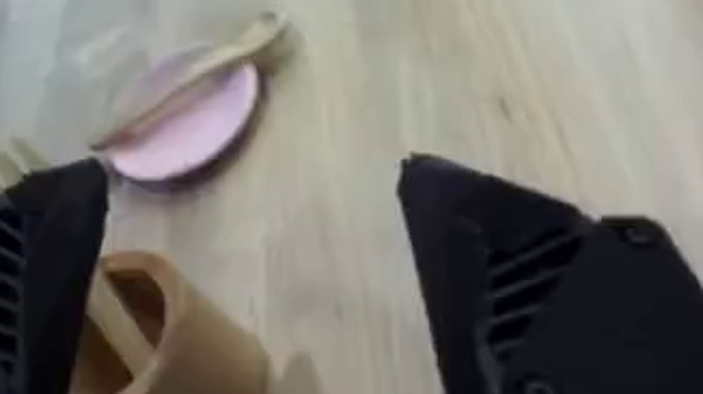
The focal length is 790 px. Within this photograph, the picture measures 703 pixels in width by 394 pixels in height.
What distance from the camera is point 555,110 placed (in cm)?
30.1

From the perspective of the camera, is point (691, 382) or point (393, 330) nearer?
point (691, 382)

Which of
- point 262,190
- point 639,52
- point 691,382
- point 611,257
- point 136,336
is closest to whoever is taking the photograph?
point 691,382

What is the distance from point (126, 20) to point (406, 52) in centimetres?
17.7

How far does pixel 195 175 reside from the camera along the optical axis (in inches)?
13.60

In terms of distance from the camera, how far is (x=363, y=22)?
0.36 metres

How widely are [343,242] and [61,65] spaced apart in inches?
8.80

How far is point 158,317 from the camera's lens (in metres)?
0.27

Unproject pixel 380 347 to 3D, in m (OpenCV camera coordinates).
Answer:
(0.009, 0.050, 0.275)

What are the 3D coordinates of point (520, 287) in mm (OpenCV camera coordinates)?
(29, 15, 144)

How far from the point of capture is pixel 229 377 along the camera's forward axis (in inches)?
10.13

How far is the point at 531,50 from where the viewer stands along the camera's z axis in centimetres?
31.9

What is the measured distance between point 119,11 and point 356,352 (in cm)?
26.2

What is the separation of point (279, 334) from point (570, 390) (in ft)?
0.59

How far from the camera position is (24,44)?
45.4 cm

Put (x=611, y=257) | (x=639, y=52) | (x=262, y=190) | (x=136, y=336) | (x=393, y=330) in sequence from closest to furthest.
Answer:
1. (x=611, y=257)
2. (x=136, y=336)
3. (x=393, y=330)
4. (x=639, y=52)
5. (x=262, y=190)

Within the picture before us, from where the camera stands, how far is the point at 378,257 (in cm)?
29.2

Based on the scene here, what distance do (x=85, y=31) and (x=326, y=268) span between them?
0.23 meters

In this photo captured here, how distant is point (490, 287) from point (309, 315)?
152 millimetres

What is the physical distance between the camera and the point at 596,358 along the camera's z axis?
0.414 ft

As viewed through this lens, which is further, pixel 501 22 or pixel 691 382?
pixel 501 22

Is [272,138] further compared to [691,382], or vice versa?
[272,138]

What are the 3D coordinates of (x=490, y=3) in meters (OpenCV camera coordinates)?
(0.059, -0.083, 0.341)
